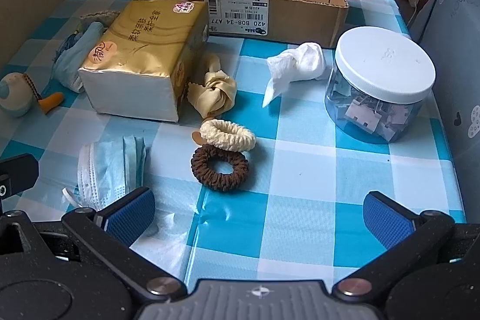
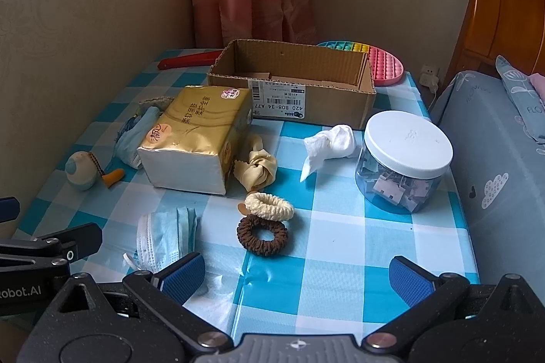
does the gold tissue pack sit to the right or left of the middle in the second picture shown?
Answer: Left
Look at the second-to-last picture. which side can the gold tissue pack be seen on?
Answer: Left
